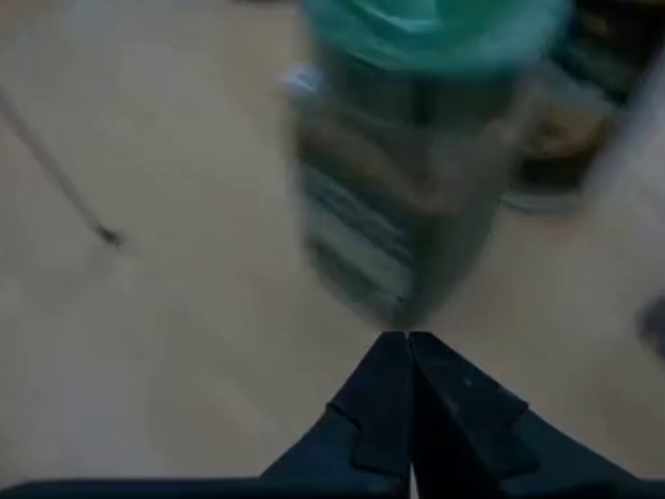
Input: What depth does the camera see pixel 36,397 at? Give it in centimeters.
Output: around 32.2cm
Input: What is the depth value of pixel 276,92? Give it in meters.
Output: around 0.231m
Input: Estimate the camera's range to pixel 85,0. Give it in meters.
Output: around 0.256m
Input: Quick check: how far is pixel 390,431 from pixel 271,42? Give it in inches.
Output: around 8.3in
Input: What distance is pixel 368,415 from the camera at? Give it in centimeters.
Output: around 7.1cm
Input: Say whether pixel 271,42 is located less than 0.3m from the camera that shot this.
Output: yes
